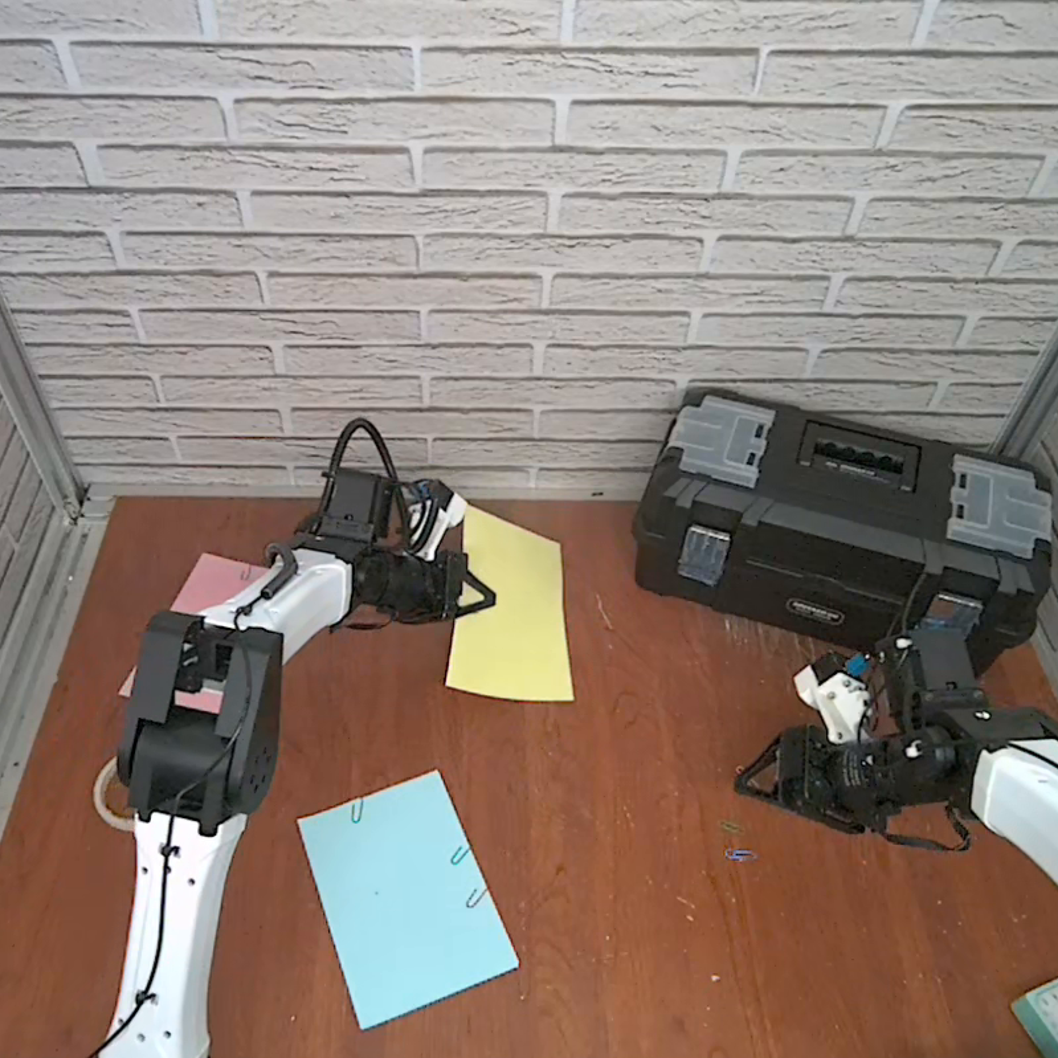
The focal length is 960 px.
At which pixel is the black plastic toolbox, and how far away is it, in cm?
(721, 458), 102.5 cm
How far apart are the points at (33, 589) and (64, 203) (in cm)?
46.2
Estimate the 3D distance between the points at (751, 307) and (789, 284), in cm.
4.6
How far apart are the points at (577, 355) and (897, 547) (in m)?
0.41
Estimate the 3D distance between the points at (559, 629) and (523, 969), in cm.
38.2
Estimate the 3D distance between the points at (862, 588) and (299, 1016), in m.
0.69
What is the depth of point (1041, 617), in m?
0.97
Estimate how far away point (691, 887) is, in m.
0.91
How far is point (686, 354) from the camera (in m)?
1.11
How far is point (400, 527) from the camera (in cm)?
99.1
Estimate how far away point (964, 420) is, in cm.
118.7
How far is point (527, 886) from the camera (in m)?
0.91
